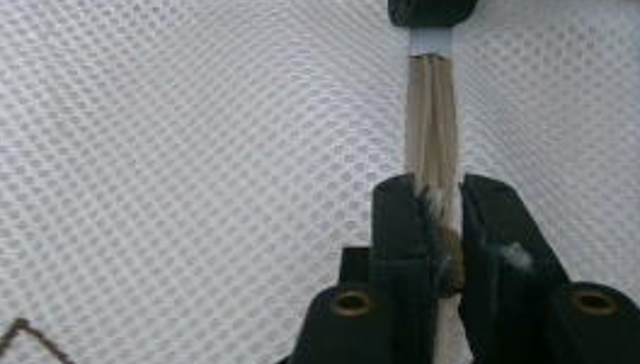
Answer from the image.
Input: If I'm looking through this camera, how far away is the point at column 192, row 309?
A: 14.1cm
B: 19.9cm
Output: A: 14.1cm
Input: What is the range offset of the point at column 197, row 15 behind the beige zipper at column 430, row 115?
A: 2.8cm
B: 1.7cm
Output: A: 2.8cm
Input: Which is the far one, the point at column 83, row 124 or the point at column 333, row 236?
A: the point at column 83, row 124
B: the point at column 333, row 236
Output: A: the point at column 83, row 124
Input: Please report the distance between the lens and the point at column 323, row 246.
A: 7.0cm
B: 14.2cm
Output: B: 14.2cm
